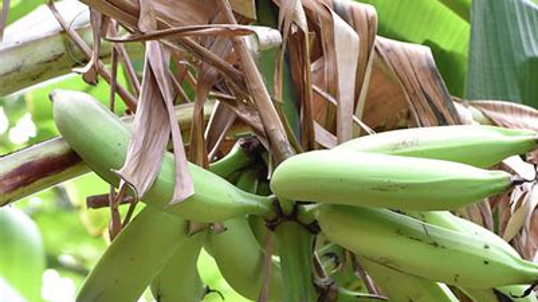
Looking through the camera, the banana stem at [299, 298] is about 1.41 m away.
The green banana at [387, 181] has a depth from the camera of 1.28 m.
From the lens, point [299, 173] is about 1.30 m away.
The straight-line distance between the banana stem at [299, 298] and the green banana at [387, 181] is 0.17 m.
